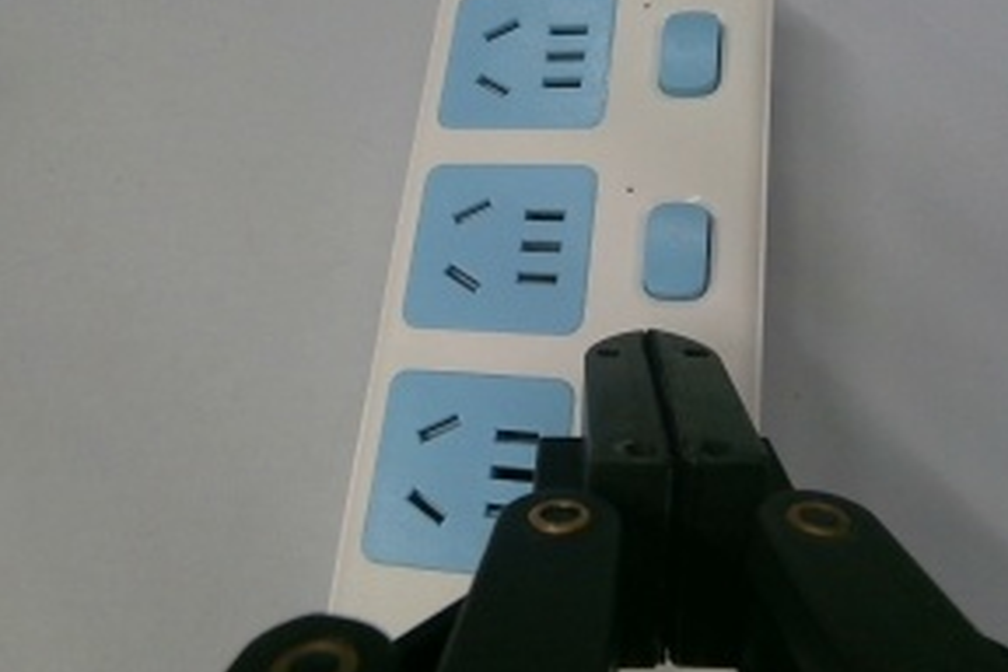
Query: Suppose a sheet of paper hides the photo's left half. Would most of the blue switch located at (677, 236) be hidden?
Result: No
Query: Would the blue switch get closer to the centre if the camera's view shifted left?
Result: No
